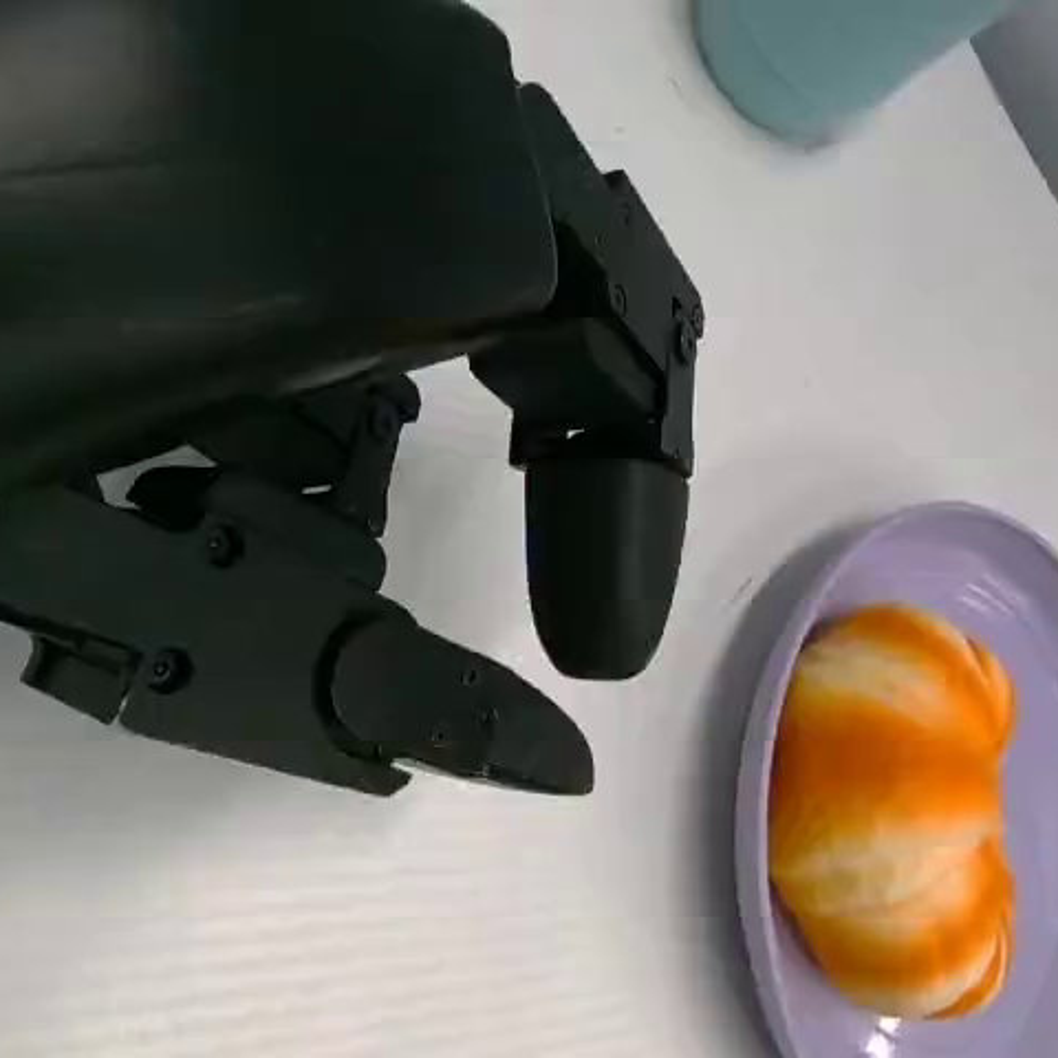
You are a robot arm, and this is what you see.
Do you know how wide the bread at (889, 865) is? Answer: approximately 5.5 centimetres
